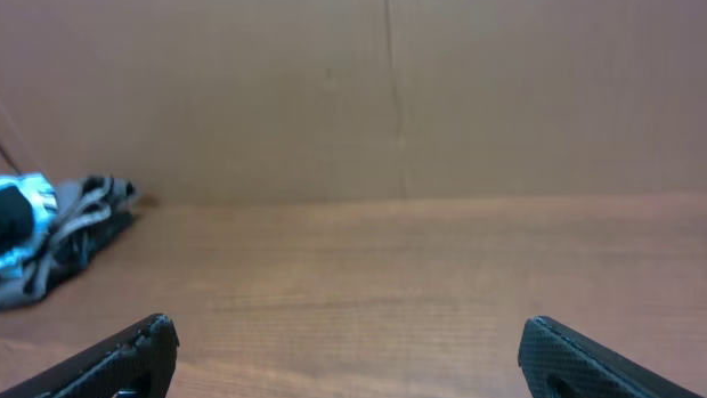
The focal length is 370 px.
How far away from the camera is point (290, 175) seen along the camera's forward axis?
0.682 m

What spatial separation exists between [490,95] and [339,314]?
0.381 metres

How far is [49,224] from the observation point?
544mm

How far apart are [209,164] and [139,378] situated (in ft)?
2.250

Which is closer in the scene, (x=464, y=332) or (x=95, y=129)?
(x=464, y=332)

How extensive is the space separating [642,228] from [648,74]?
205 millimetres

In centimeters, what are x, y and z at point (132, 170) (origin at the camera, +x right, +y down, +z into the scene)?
(-46.5, -6.0, 76.7)

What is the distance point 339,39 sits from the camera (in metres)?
0.559

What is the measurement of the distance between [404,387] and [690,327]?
25.4cm

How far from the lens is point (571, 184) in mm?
573

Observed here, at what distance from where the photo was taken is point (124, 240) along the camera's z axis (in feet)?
2.190

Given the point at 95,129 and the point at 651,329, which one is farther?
the point at 95,129

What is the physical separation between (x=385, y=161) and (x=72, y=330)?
495 mm

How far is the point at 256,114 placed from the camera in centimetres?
64.5

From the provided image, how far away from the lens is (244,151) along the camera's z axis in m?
0.683

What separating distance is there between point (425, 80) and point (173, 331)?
53.3 cm

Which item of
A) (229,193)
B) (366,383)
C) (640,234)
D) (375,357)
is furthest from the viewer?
(229,193)

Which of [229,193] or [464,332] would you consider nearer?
[464,332]

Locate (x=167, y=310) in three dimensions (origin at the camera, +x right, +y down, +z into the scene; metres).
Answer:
(-0.233, 0.140, 0.457)

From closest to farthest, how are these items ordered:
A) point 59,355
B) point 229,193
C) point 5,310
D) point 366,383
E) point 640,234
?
1. point 366,383
2. point 59,355
3. point 640,234
4. point 5,310
5. point 229,193

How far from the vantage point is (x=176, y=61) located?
634 millimetres

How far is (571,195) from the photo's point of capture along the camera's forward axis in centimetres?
57.0

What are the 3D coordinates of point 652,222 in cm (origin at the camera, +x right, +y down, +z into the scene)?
(38.1, 3.0, 47.2)
